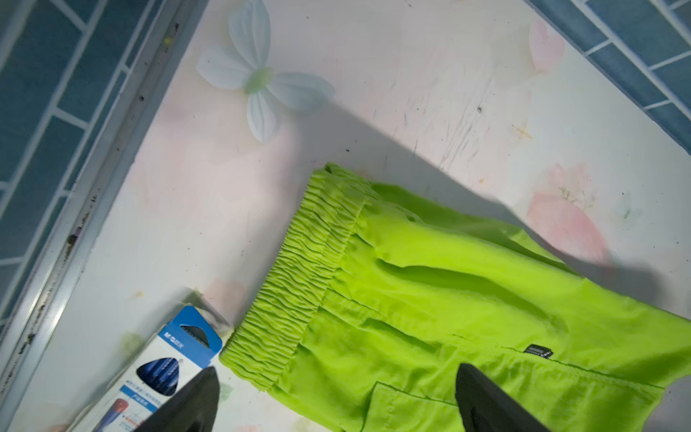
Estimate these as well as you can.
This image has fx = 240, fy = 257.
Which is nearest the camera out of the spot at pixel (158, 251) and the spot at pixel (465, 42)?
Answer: the spot at pixel (158, 251)
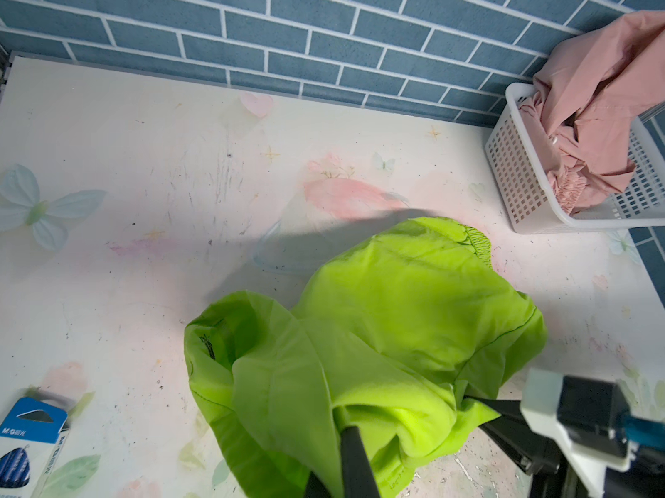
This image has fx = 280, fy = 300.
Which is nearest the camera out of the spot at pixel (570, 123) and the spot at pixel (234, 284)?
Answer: the spot at pixel (234, 284)
